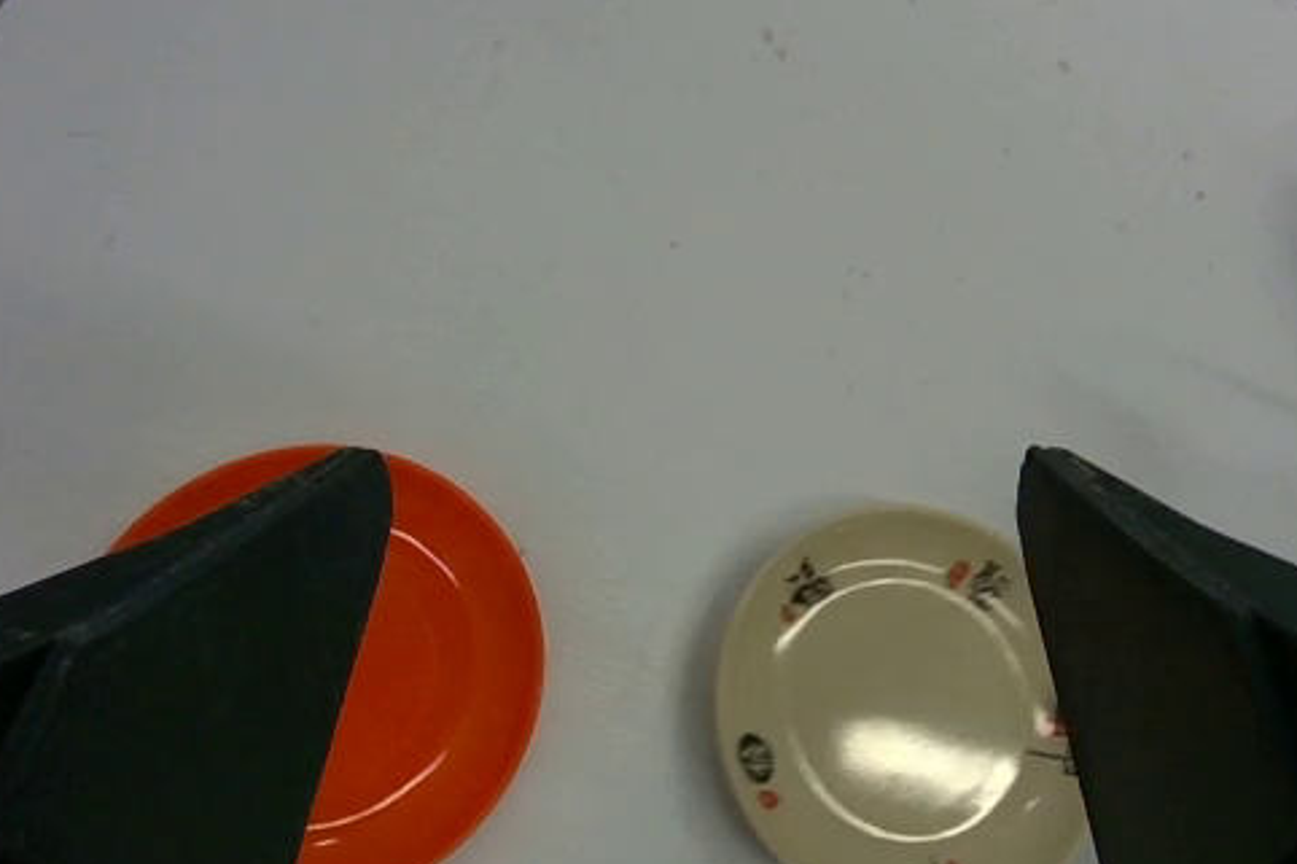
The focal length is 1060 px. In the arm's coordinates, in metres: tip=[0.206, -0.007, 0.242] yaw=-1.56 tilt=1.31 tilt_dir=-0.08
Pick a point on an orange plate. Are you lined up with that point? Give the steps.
Orange plate: pixel (439, 717)
Where the gripper would land if lowered vertically: (505, 678)
Offset right in the picture ≈ -0.021 m
Offset up in the picture ≈ -0.014 m
Picture right, in the arm's axes = (cos(yaw), sin(yaw)) = (cos(-1.56), sin(-1.56)) = (0.011, -1.000)
Picture up, in the arm's axes = (-sin(yaw), cos(yaw)) = (1.000, 0.011)
Move = offset right × picture right + offset up × picture up = -0.021 × (0.011, -1.000) + (-0.014) × (1.000, 0.011) = (-0.014, 0.021) m
New position = tip + move = (0.206, -0.007) + (-0.014, 0.021) = (0.192, 0.014) m
Distance to move = √((-0.014)² + 0.021²) = 0.025 m
Lined up (within 0.02 m)? 0.025 ≥ 0.02, so no
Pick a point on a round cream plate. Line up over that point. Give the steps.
Round cream plate: pixel (900, 765)
Where the gripper would land if lowered vertically: (505, 678)
Offset right in the picture ≈ 0.156 m
Offset up in the picture ≈ -0.027 m
Picture right, in the arm's axes = (cos(yaw), sin(yaw)) = (cos(-1.56), sin(-1.56)) = (0.011, -1.000)
Picture up, in the arm's axes = (-sin(yaw), cos(yaw)) = (1.000, 0.011)
Move = offset right × picture right + offset up × picture up = 0.156 × (0.011, -1.000) + (-0.027) × (1.000, 0.011) = (-0.025, -0.156) m
New position = tip + move = (0.206, -0.007) + (-0.025, -0.156) = (0.181, -0.163) m
Distance to move = √((-0.025)² + (-0.156)²) = 0.158 m
Lined up before the move (within 0.02 m)? 0.158 ≥ 0.02, so no
